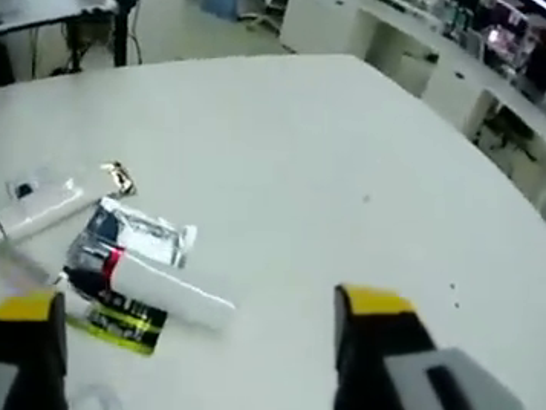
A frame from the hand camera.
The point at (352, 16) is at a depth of 2213mm.
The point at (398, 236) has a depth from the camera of 466mm.
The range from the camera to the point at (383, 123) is 708mm.
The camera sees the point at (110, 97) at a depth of 487mm.
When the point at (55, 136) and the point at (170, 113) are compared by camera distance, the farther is the point at (170, 113).
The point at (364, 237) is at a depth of 443mm.
